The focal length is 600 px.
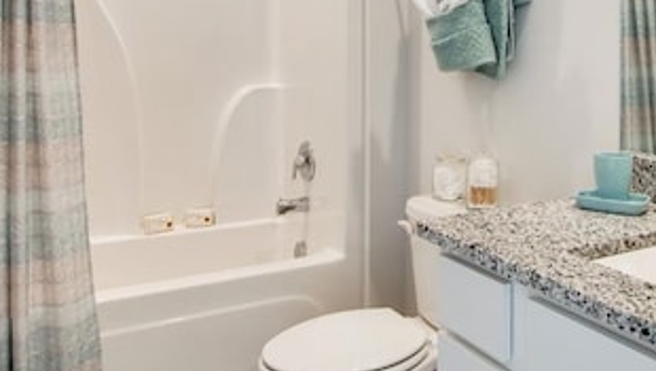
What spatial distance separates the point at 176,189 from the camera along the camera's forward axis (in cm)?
282

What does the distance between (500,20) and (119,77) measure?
1.72 m

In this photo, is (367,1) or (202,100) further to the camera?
(202,100)

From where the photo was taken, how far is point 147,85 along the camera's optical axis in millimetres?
2718

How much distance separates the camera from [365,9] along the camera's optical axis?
217 centimetres

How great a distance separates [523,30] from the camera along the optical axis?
5.36 feet

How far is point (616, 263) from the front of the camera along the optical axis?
1.05 meters

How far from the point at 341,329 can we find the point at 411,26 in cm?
115

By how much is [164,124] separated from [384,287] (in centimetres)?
122

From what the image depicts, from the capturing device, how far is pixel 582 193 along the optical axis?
4.25 ft

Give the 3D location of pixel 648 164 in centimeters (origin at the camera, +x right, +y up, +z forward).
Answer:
(74, 5, 132)

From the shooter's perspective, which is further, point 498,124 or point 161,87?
point 161,87

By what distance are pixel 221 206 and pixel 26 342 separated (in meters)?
1.15

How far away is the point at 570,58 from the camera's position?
4.93 feet

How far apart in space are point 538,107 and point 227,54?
166cm

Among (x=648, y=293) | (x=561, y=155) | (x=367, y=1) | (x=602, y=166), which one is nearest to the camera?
(x=648, y=293)

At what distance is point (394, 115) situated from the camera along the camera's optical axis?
2.25m

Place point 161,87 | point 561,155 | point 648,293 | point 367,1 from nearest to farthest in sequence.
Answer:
point 648,293 → point 561,155 → point 367,1 → point 161,87

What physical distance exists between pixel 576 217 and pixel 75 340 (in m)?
1.45

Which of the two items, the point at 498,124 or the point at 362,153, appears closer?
the point at 498,124

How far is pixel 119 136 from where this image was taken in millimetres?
2690

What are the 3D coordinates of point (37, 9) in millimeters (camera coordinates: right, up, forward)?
(-800, 496, 1747)

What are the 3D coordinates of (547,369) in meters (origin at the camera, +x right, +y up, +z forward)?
(0.34, -0.28, 0.93)
